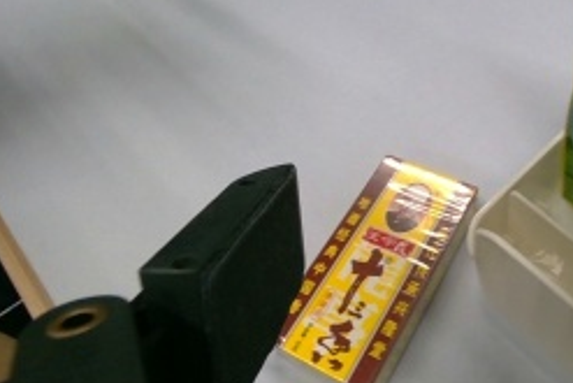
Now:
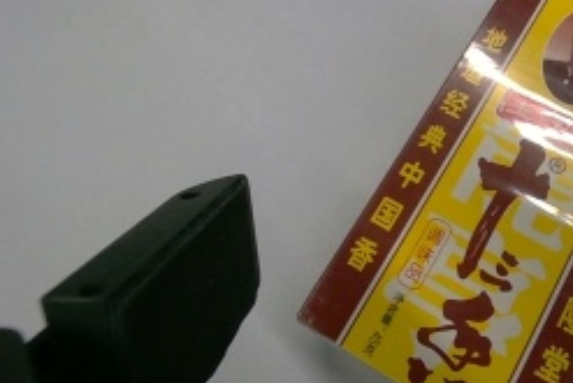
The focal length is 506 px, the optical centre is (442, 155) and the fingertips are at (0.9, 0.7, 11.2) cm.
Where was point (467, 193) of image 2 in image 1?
[344, 276]
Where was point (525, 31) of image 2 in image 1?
[379, 198]
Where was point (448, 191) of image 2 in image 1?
[336, 275]
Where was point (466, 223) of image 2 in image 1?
[343, 289]
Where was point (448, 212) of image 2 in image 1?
[335, 285]
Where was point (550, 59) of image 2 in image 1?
[390, 210]
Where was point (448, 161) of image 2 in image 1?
[337, 261]
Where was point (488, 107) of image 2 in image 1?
[358, 235]
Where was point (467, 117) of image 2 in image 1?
[347, 240]
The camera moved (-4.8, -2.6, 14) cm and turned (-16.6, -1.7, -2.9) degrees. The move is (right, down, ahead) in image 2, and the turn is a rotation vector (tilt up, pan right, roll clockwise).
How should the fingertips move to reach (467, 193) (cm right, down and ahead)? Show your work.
In image 1: (344, 276)
Lens distortion: small
With the camera's turn undone = (344, 276) rotated by (16.6, 1.7, 2.9) degrees = (360, 122)
Disparity in x = 360 - 467 = -107 px
Pixels from centre = 360 - 442 = -82 px
Depth = (focal length · move right - pixels from centre · move ahead) / disparity = (506 · (-4.8) - (-82) · 14) / (-107) = (-2428.8 - (-1148)) / (-107) = -1280.8 / (-107) = 12.0 cm
Right of the camera = (x - centre x) · depth / focal length = (467 - 442) · 12.0 / 506 = 0.6 cm
Down from the camera = (y - centre y) · depth / focal length = (193 - 155) · 12.0 / 506 = 0.9 cm
From the fingertips = (right, down, depth) - fingertips = (0.6, 0.9, 12.0) - (0.9, 0.7, 11.2) = (-0.3, 0.2, 0.8) cm
Would closing now pinch that exact spot? maybe
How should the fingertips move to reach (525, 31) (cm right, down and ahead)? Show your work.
In image 1: (379, 198)
Lens distortion: small
With the camera's turn undone = (379, 198) rotated by (16.6, 1.7, 2.9) degrees = (395, 47)
Disparity in x = 395 - 525 = -130 px
Pixels from centre = 395 - 442 = -47 px
Depth = (focal length · move right - pixels from centre · move ahead) / disparity = (506 · (-4.8) - (-47) · 14) / (-130) = (-2428.8 - (-658)) / (-130) = -1770.8 / (-130) = 13.6 cm
Right of the camera = (x - centre x) · depth / focal length = (525 - 442) · 13.6 / 506 = 2.2 cm
Down from the camera = (y - centre y) · depth / focal length = (31 - 155) · 13.6 / 506 = -3.3 cm
From the fingertips = (right, down, depth) - fingertips = (2.2, -3.3, 13.6) - (0.9, 0.7, 11.2) = (1.3, -4.0, 2.4) cm
Would closing now pinch that exact spot? no
